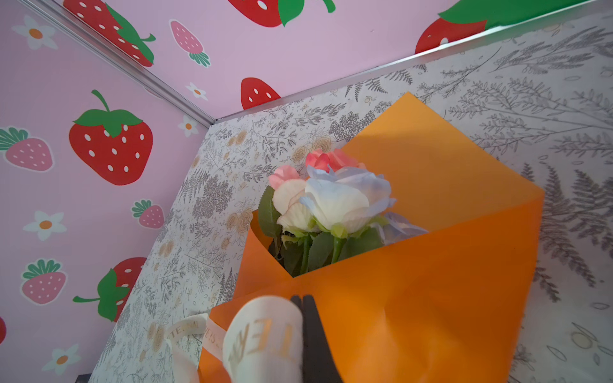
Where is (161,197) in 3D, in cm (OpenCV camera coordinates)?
(-43.2, 3.3, 65.5)

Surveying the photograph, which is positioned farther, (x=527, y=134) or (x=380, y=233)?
(x=527, y=134)

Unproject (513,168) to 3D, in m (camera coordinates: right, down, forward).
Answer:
(0.171, -0.014, 0.174)

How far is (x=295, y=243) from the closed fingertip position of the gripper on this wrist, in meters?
0.131

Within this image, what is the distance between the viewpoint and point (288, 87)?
1.516 feet

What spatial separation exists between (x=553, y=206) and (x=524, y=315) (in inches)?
2.92

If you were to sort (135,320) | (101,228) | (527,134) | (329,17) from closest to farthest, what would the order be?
(527,134), (329,17), (135,320), (101,228)

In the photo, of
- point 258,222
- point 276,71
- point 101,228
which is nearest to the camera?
point 258,222

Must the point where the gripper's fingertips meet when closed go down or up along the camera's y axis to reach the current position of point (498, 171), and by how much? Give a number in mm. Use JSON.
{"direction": "up", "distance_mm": 62}

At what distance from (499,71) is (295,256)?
0.865 ft

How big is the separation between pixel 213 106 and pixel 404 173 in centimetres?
60.8

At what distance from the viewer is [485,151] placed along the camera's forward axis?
190mm

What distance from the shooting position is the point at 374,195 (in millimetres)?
151

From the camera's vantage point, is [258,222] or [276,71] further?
[276,71]

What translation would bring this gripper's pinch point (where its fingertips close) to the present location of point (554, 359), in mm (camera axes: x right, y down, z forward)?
(149, 46, 33)

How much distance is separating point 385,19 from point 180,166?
2.167 ft

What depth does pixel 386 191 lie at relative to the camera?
153 millimetres

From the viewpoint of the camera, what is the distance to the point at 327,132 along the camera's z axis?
0.329m

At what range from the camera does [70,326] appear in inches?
20.87

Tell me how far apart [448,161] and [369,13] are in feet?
0.692

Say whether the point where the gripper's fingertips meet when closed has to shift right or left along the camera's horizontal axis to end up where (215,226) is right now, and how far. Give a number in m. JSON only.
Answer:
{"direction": "left", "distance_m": 0.172}

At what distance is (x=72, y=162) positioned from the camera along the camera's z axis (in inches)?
20.41

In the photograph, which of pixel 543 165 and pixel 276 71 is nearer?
pixel 543 165

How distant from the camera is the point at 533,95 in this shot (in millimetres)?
185

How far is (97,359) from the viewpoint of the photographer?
0.570m

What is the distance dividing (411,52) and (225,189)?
40.1 centimetres

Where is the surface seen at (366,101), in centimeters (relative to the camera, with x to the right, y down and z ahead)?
(9.0, -11.2, 30.5)
